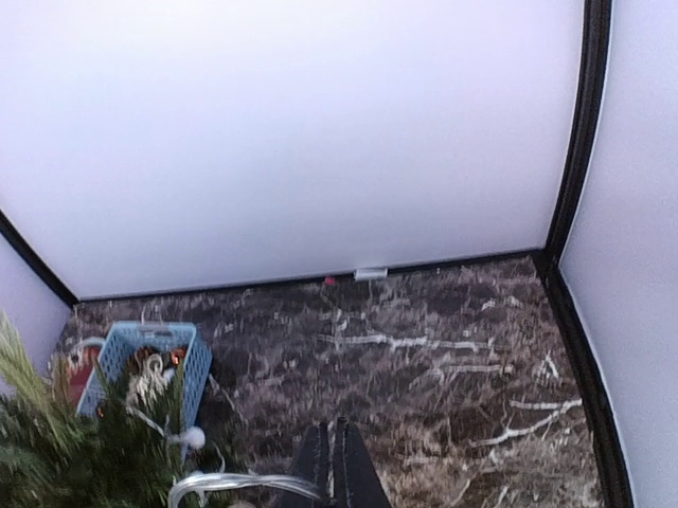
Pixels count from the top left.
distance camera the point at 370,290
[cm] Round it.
The point at 370,290 appears at a camera distance of 66cm.
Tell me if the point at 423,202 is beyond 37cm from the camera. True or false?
true
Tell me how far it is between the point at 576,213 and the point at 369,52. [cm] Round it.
The distance of the point at 576,213 from the point at 369,52 is about 45cm.
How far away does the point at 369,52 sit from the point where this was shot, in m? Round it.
From the viewpoint of this photo, the point at 369,52 is 0.42m away.
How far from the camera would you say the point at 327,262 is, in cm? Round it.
Seen from the camera, the point at 327,262 lies at a depth of 71cm.
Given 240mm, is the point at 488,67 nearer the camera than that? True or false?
false
